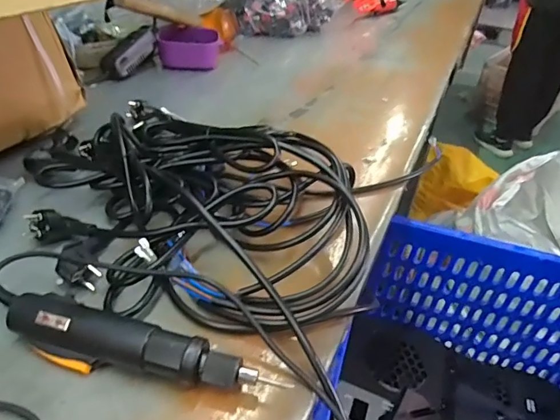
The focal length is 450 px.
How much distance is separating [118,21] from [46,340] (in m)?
0.89

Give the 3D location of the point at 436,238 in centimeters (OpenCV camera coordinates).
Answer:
(24.9, 4.6, 71.2)

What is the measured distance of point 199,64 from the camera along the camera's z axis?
3.155ft

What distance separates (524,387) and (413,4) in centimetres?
130.5

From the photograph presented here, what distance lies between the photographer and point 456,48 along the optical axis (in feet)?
4.02

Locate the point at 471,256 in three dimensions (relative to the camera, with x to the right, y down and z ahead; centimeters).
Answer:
(30.4, 7.4, 71.3)

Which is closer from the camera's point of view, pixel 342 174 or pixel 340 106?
pixel 342 174

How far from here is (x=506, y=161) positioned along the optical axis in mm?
2397

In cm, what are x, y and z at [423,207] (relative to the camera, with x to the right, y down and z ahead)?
(60.1, -1.1, 188.4)

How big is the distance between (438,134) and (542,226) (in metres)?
1.43

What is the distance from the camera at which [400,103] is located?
89.6 cm

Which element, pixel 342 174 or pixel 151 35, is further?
pixel 151 35

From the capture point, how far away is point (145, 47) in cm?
90.5

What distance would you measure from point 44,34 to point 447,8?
4.654 ft

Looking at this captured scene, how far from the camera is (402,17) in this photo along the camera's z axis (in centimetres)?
152.9

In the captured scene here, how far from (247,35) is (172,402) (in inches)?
40.22

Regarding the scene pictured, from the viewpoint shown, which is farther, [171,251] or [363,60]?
[363,60]

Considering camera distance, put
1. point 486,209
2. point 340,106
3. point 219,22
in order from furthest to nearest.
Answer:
1. point 486,209
2. point 219,22
3. point 340,106

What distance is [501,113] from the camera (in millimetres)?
2566

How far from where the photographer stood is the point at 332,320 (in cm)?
43.7

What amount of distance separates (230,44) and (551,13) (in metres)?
1.85

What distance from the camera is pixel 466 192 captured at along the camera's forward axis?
1784mm

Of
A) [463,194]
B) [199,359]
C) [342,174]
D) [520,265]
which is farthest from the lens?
[463,194]
